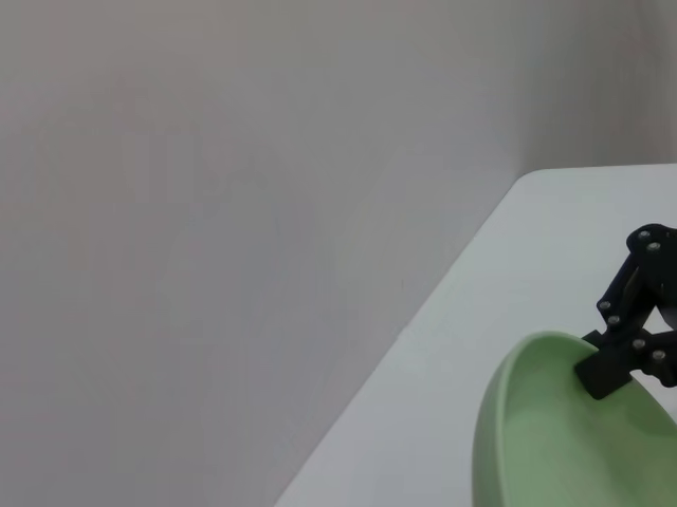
Input: Give the depth of the surface at column 90, row 320 relative to the camera.
Output: 382 millimetres.
Input: what depth is the surface at column 225, row 323 at
Output: 453 millimetres.
Input: Which has the lower depth value, the surface at column 483, row 237 or the surface at column 182, row 417?
Output: The surface at column 182, row 417.
Input: What is the depth value of the surface at column 128, row 284?
Output: 397 millimetres.
